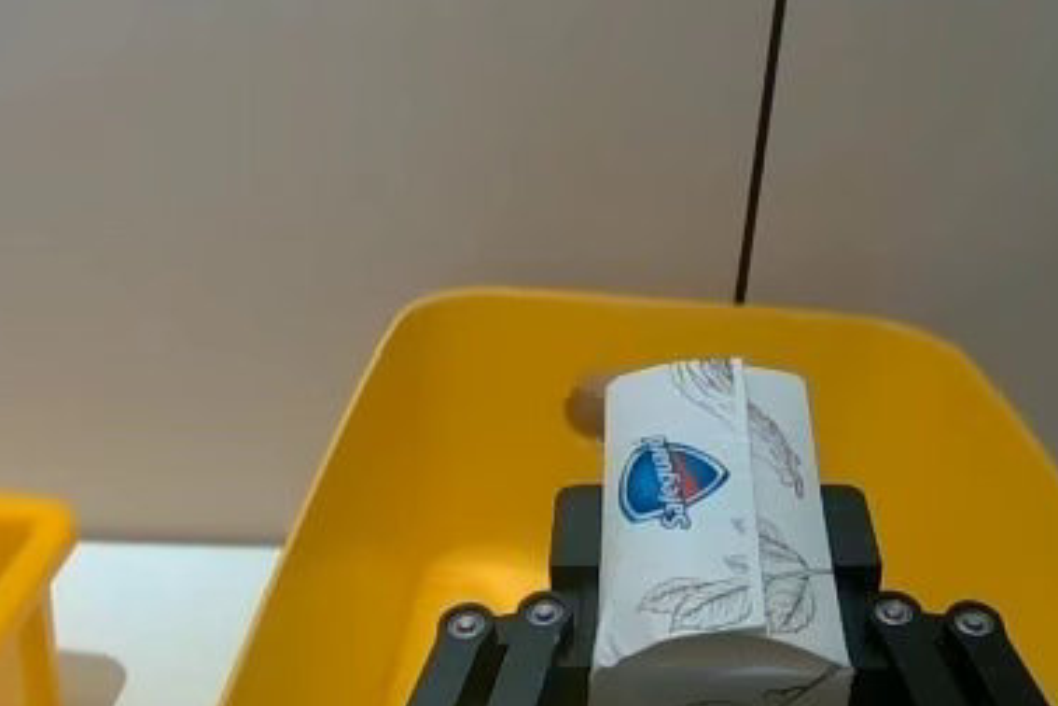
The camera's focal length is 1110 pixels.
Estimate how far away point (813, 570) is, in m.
0.15
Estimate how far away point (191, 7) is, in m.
0.36
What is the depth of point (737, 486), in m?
0.16
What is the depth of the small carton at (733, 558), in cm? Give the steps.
Real span ≈ 3.2 cm
Edge pixels: (600, 558), (832, 558)
Span in the image = 832 − 600 = 232 px
Depth = focal length × real span ÷ span in the image = 1110 × 3.2 ÷ 232 = 15.3 cm
